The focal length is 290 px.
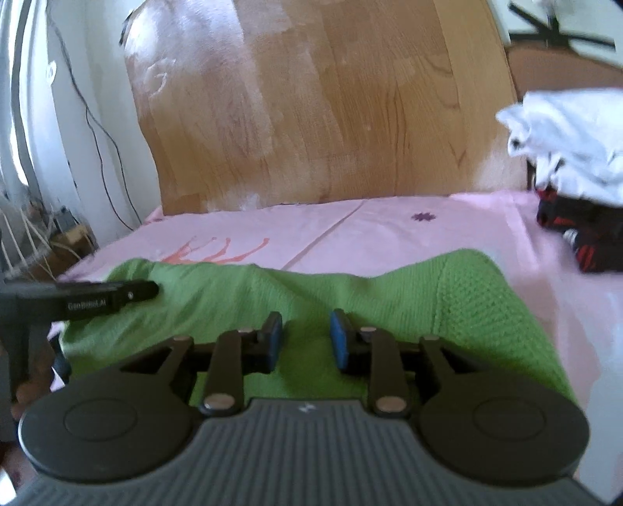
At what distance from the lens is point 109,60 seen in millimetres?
536

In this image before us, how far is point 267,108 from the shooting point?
1.589 ft

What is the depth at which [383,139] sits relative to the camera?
0.44 m

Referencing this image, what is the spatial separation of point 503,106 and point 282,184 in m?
0.42

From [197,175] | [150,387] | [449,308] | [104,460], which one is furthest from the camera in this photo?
[197,175]

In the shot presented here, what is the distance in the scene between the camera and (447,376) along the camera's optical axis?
2.52 inches

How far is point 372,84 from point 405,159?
0.444 ft

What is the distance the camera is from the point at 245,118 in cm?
50.4

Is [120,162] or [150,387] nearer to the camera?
[150,387]

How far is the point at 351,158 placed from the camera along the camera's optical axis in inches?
18.84

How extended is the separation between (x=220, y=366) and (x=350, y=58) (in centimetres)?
48.6

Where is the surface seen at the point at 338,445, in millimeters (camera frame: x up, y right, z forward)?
(-35, 5, 45)

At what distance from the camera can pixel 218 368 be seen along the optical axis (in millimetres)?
71

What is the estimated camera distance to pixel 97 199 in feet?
2.22

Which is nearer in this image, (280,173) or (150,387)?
(150,387)

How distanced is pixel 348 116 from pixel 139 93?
0.53 m

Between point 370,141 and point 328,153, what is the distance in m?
0.08

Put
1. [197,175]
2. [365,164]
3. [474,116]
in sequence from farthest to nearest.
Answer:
[197,175]
[365,164]
[474,116]

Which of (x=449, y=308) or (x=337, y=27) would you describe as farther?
(x=337, y=27)

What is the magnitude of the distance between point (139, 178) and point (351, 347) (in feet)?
2.69

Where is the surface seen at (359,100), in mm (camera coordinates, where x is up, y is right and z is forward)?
(252, 79, 427)

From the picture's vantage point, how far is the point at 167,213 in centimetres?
71.0

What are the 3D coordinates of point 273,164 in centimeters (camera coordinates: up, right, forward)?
(17.3, -7.3, 53.9)
